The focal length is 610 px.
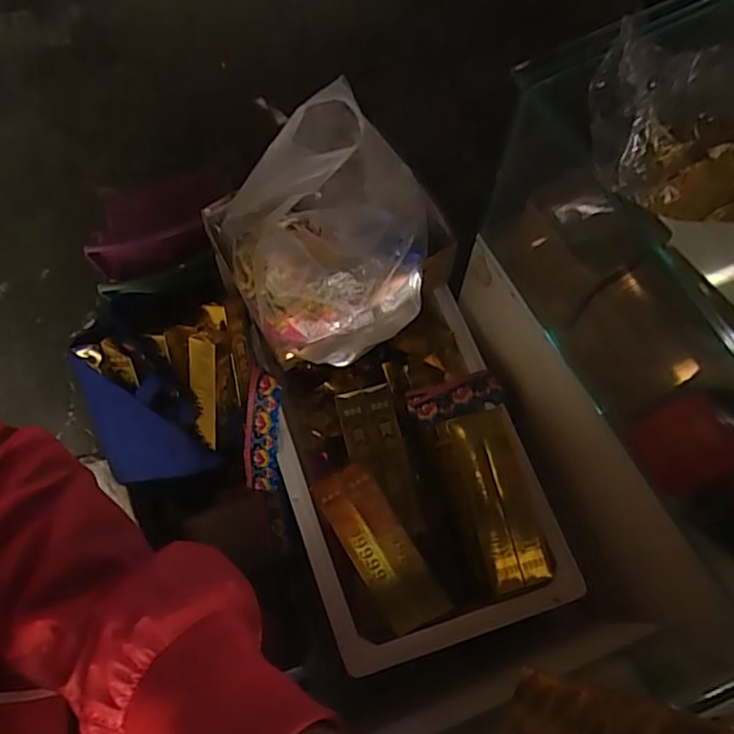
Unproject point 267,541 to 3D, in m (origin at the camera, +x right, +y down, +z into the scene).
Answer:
(-0.176, 0.305, 1.031)

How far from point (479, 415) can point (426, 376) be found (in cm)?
12.5

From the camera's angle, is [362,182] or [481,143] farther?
[481,143]

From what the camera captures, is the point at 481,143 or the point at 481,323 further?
the point at 481,143

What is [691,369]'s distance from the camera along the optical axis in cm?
60.4

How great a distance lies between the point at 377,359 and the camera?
1.04 metres

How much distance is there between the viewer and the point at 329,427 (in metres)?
1.01

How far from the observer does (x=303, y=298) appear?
763 millimetres

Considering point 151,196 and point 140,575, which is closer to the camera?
point 140,575

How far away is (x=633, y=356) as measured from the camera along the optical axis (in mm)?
686

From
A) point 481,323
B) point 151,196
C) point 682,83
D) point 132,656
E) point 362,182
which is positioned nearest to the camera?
point 132,656

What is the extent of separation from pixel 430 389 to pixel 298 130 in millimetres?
413

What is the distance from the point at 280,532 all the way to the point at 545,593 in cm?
44.0

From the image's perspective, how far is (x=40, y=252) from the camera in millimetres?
1630

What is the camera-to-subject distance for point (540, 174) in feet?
2.54

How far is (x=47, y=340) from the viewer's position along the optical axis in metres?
1.44

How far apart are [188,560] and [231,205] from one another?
70.3 centimetres

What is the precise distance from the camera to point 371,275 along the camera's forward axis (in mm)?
746

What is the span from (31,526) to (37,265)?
5.154 feet

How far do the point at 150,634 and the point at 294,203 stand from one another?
68.8 centimetres

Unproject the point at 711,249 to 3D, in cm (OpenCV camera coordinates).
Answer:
(40.8, -13.8, 77.4)

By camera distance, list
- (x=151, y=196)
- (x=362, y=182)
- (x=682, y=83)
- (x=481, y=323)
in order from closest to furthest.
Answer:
(x=682, y=83) → (x=362, y=182) → (x=481, y=323) → (x=151, y=196)

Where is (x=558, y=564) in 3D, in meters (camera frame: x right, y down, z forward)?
(0.250, 0.264, 0.821)
